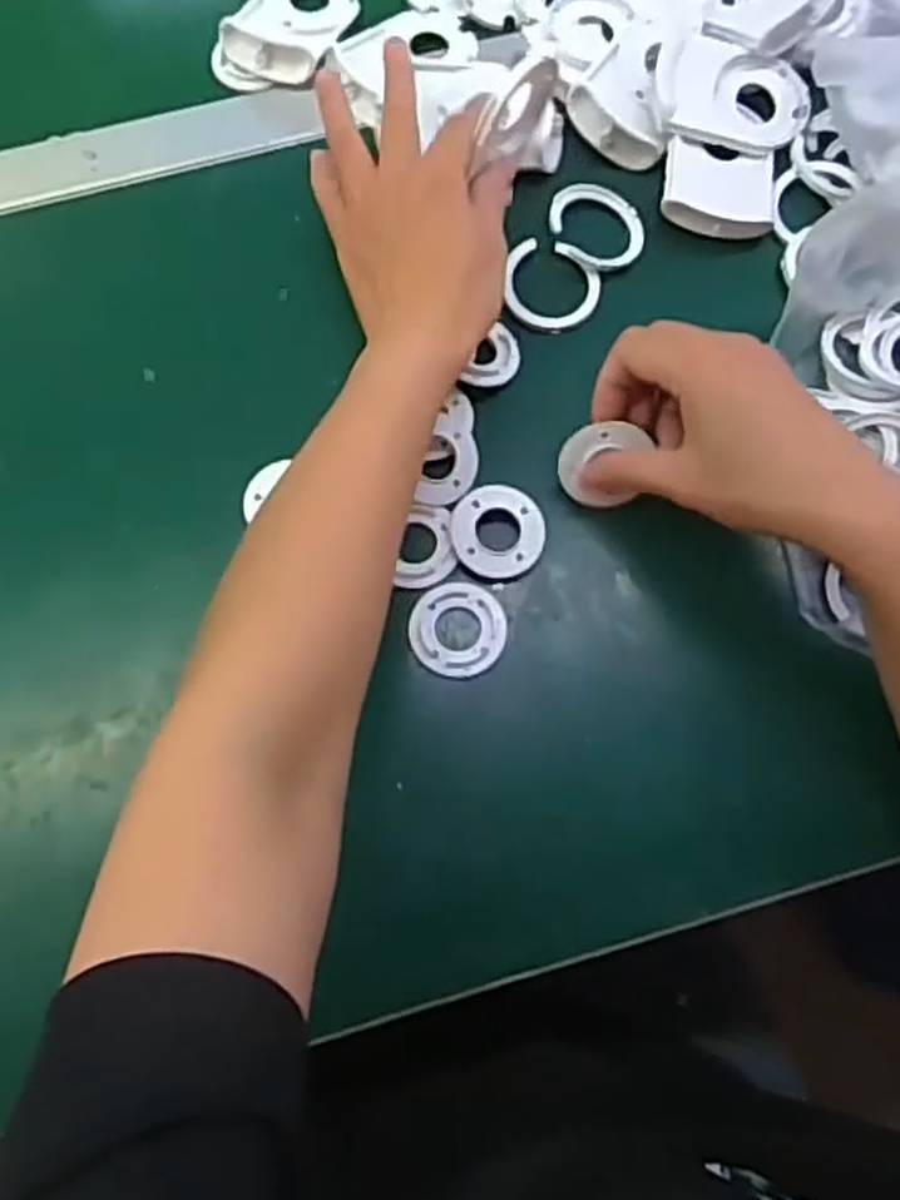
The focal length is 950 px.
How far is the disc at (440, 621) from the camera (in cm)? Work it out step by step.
Opposite edges: (407, 630), (508, 630)
Real size ≈ 4.6 cm
Apparent size = 508 − 407 = 101 px
Depth = focal length × real size / apparent size = 950 × 4.6 / 101 = 43.3 cm
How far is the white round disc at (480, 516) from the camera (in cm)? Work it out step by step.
Opposite edges: (496, 484), (496, 583)
Real size ≈ 4.7 cm
Apparent size = 583 − 484 = 99 px
Depth = focal length × real size / apparent size = 950 × 4.7 / 99 = 45.1 cm
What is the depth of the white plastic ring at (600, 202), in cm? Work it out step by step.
Opposite edges: (548, 228), (644, 228)
Real size ≈ 5.1 cm
Apparent size = 644 − 548 = 96 px
Depth = focal length × real size / apparent size = 950 × 5.1 / 96 = 50.5 cm
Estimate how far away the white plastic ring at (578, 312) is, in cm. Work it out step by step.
Opposite edges: (504, 286), (601, 286)
Real size ≈ 5.0 cm
Apparent size = 601 − 504 = 97 px
Depth = focal length × real size / apparent size = 950 × 5.0 / 97 = 49.0 cm
